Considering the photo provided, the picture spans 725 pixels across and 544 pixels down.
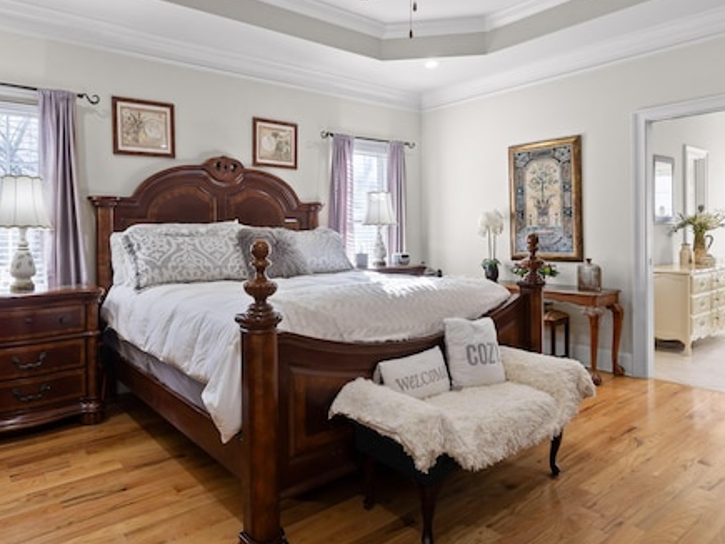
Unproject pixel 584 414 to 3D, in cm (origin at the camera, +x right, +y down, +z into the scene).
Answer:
(142, 93, 366)

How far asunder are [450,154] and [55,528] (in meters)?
4.92

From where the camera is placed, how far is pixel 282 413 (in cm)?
214

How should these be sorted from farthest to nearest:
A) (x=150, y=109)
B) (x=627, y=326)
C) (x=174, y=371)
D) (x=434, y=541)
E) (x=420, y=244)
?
(x=420, y=244) > (x=627, y=326) > (x=150, y=109) > (x=174, y=371) > (x=434, y=541)

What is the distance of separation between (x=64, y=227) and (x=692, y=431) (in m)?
4.19

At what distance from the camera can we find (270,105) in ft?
15.5

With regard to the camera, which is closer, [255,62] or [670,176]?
[255,62]

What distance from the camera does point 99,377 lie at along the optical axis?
327cm

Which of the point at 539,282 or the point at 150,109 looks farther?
the point at 150,109

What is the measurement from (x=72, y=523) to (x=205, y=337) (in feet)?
3.13

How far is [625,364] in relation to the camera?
4.70 m

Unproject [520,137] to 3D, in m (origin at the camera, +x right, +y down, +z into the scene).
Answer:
(1.48, -1.28, 5.26)

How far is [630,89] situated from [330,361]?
12.2ft

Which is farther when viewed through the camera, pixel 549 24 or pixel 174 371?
pixel 549 24

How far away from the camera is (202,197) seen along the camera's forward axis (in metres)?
4.18

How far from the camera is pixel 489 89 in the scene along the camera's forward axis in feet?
17.8

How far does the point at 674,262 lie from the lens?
6449mm

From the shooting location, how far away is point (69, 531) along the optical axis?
6.83 ft

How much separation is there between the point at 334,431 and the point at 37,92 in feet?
9.83

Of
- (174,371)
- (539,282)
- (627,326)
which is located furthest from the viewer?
(627,326)

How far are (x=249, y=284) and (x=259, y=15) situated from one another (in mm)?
2788

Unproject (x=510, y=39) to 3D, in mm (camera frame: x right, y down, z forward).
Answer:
(1205, -1925, 4559)

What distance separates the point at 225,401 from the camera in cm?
204
